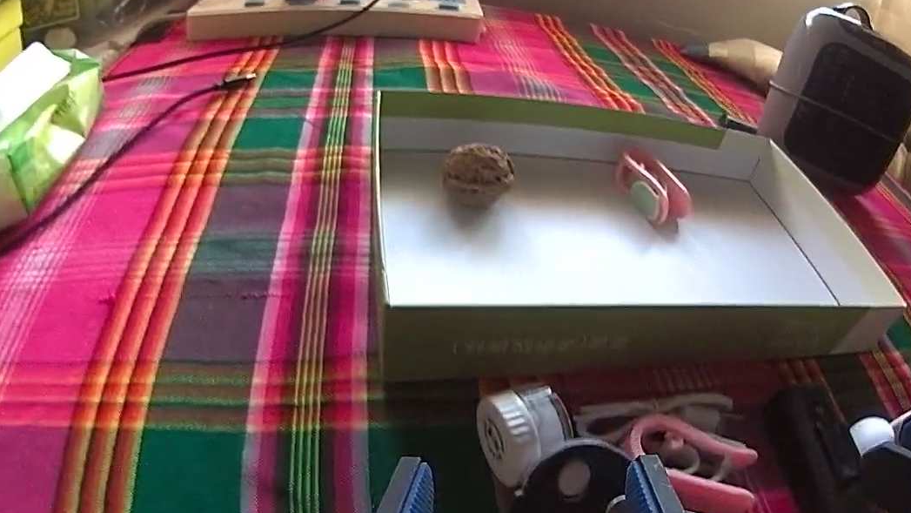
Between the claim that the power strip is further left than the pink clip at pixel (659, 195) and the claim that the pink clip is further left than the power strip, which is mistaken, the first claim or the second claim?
the second claim
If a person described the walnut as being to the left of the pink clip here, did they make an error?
no
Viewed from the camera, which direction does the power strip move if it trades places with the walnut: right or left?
right
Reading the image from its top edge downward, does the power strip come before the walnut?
yes
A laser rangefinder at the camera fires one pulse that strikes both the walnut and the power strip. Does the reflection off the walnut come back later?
no
